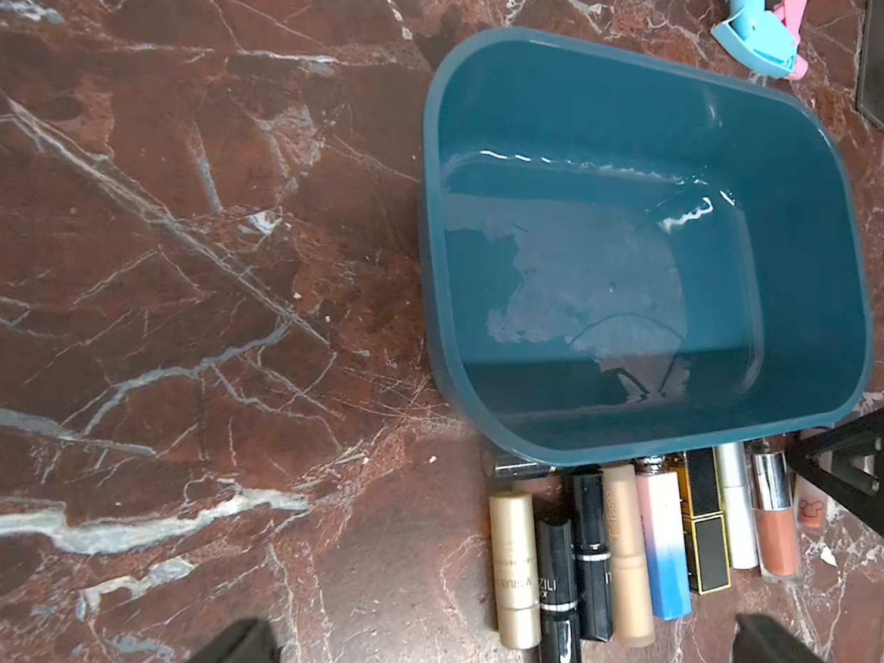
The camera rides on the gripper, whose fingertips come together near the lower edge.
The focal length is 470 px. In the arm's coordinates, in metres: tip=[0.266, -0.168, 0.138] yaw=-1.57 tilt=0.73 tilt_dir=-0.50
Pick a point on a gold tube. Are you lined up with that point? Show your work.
Gold tube: pixel (511, 506)
Going straight down, the gripper lands at: (386, 537)
Error right in the picture: about 0.054 m
Error up in the picture: about 0.012 m
Picture right, in the arm's axes = (cos(yaw), sin(yaw)) = (cos(-1.57), sin(-1.57)) = (0.001, -1.000)
Picture up, in the arm's axes = (-sin(yaw), cos(yaw)) = (1.000, 0.001)
Move = error right * picture right + error up * picture up = 0.054 * (0.001, -1.000) + 0.012 * (1.000, 0.001) = (0.012, -0.054) m
Goal = tip + move = (0.266, -0.168) + (0.012, -0.054) = (0.278, -0.222) m
Distance to move = sqrt(0.012^2 + (-0.054)^2) = 0.055 m
Lined up (within 0.02 m)? 0.055 >= 0.02, so no
